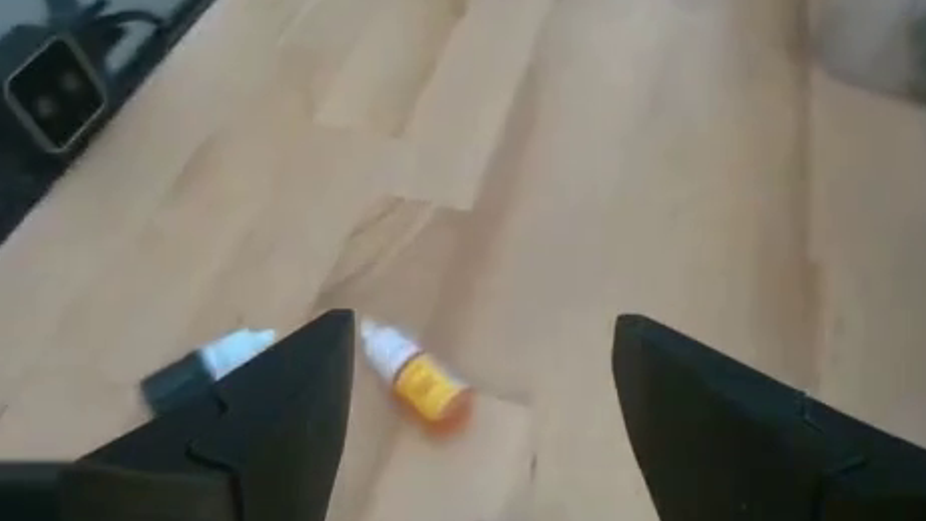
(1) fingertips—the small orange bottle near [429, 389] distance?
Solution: 117 millimeters
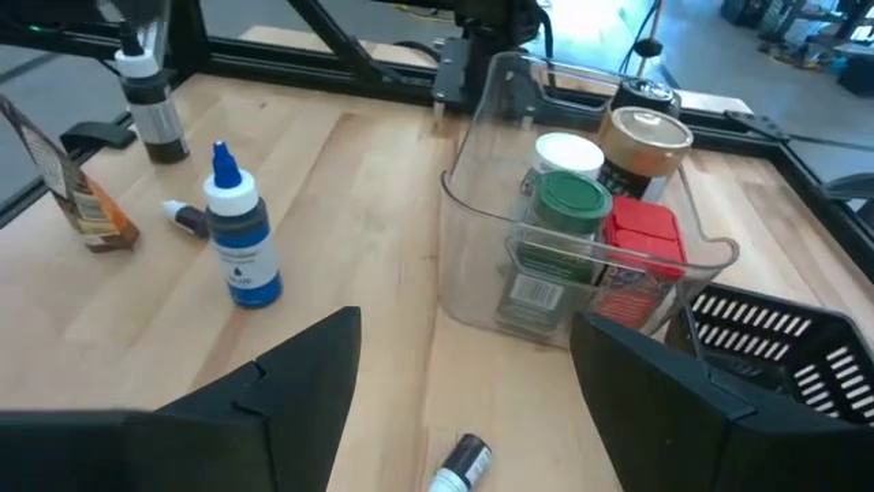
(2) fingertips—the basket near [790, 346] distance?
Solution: 306 millimeters
